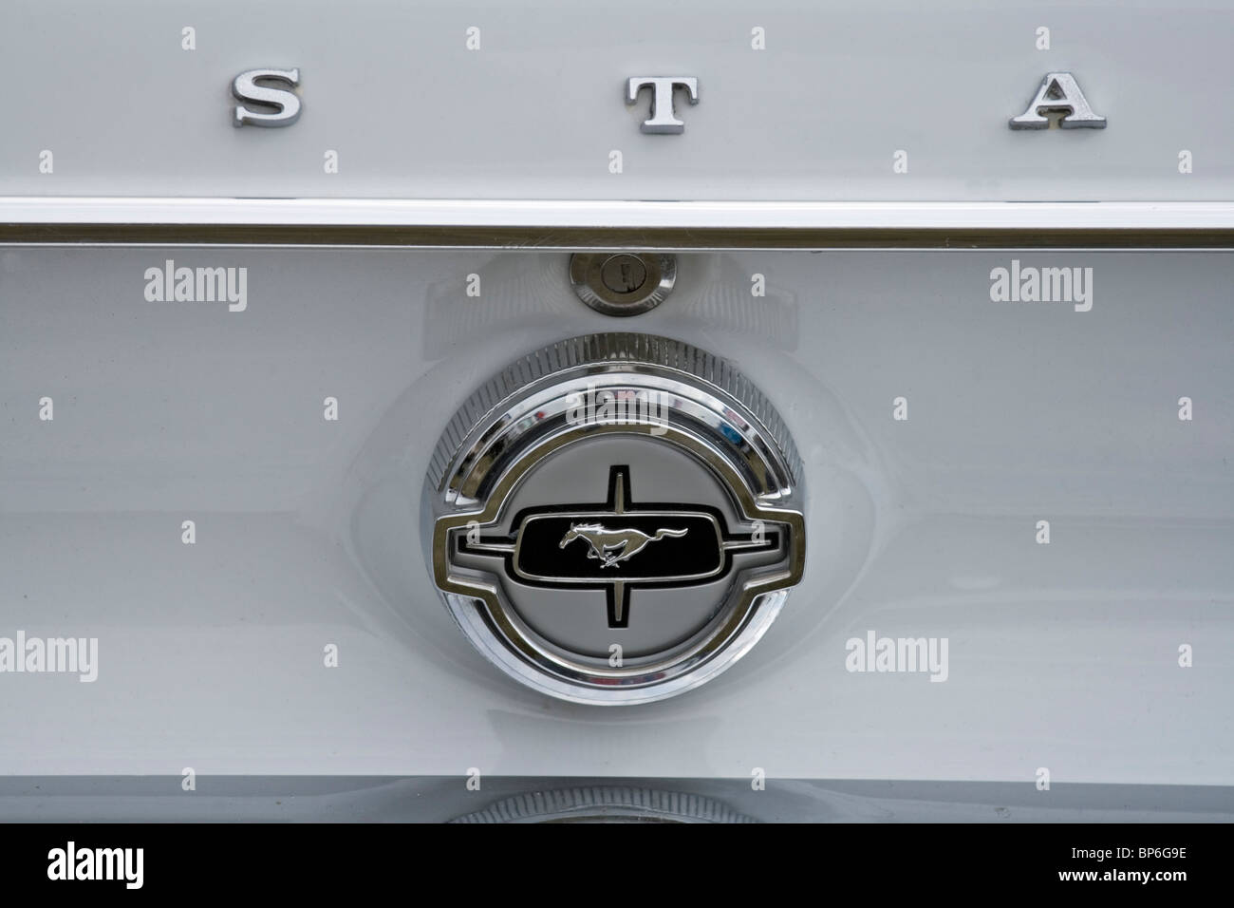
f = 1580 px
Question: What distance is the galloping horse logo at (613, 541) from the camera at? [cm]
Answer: 49.1 cm

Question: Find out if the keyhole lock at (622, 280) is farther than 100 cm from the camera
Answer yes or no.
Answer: no

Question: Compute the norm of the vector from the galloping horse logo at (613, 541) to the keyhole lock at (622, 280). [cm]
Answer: 8.4 cm

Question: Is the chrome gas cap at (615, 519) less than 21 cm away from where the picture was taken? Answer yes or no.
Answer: no

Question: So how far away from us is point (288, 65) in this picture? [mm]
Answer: 462 mm

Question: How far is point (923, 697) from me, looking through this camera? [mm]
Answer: 532 mm

